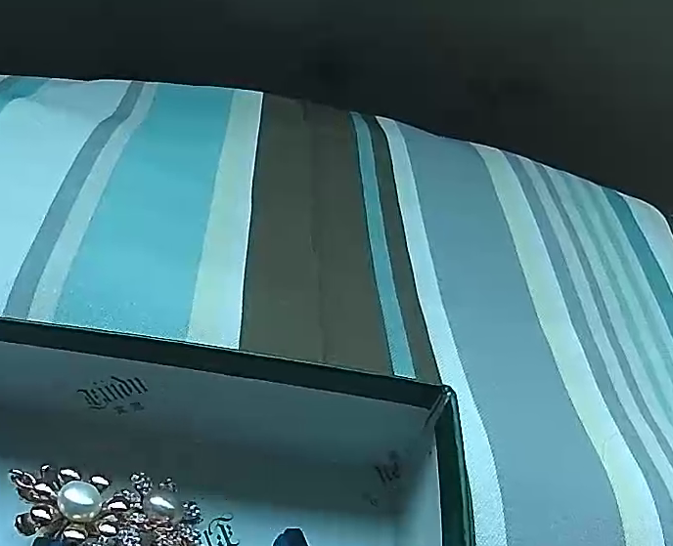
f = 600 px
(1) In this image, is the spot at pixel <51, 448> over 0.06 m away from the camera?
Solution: Yes.
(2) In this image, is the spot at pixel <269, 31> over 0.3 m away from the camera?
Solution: Yes.
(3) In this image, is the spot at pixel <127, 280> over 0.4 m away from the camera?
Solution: No.
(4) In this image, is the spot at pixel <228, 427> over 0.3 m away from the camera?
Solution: No.
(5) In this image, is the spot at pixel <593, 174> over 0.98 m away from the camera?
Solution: No.
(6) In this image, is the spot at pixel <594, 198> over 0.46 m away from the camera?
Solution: No.
